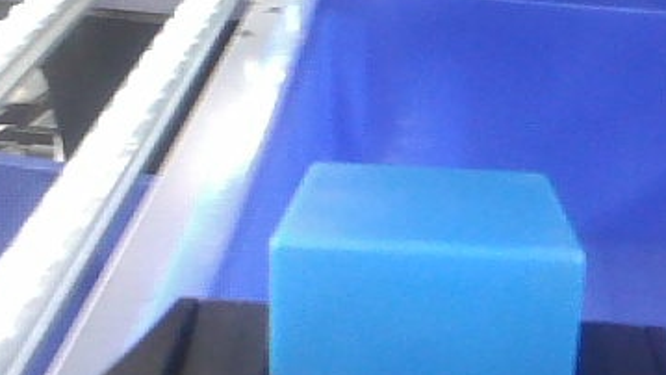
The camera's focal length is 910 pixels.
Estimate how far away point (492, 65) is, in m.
0.57
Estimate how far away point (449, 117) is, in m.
0.59
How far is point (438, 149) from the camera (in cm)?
60.2
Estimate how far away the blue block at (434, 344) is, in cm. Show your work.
Physical size ≈ 3.3 cm
Endpoints: (272, 337), (574, 351)
Apparent size = √((574 - 272)² + (351 - 337)²) = 302 px
Distance from the camera = focal length · physical size / apparent size = 910 · 3.3 / 302 = 9.9 cm
